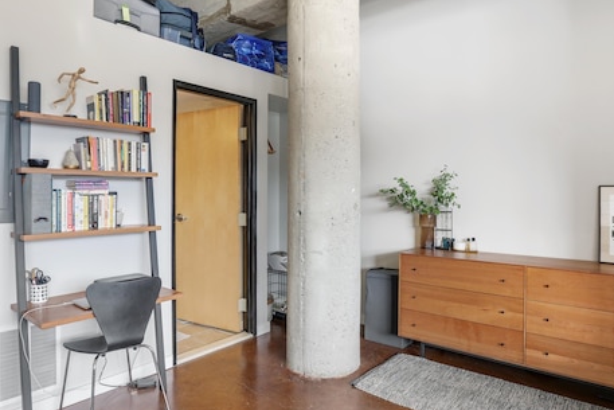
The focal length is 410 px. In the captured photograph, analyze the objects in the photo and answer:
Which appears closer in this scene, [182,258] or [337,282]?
[337,282]

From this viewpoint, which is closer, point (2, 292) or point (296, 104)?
point (2, 292)

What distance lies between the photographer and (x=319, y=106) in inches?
114

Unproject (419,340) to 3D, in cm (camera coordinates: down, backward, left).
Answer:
(108, -332, -90)

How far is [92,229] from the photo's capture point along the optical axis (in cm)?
250

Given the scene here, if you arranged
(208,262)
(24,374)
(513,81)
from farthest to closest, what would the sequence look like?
1. (208,262)
2. (513,81)
3. (24,374)

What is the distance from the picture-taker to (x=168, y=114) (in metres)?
3.08

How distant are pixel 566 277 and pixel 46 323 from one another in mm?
3059

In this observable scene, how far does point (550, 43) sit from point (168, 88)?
2.90 meters

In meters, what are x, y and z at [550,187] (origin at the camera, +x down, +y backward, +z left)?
(-0.13, -3.16, -1.83)

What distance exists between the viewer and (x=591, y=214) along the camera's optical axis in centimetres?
301

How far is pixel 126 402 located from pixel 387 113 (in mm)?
3180

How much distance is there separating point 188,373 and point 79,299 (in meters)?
1.04

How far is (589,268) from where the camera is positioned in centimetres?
273

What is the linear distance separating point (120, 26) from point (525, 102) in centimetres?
307

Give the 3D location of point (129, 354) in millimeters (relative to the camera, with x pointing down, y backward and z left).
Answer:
(1087, -2947, 1299)

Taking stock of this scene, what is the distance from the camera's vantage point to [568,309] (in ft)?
8.75

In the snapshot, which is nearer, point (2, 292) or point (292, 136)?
point (2, 292)

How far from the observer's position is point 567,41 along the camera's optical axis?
307 centimetres

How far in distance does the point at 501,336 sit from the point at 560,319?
0.39 m

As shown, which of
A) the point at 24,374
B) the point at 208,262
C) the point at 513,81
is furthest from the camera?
the point at 208,262

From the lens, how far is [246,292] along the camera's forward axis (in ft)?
12.6

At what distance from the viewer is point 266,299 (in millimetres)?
3939
